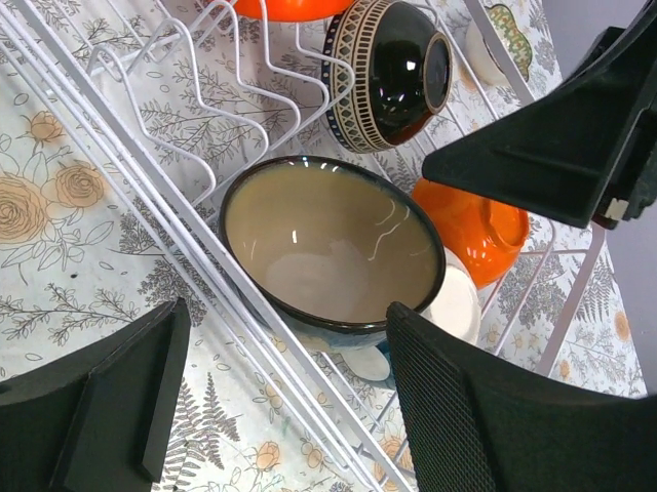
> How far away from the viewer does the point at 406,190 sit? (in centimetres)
42.8cm
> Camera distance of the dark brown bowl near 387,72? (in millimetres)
289mm
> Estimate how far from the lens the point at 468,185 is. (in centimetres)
23.0cm
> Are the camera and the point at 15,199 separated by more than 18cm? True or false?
true
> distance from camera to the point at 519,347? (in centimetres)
49.2cm
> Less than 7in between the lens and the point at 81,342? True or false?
false
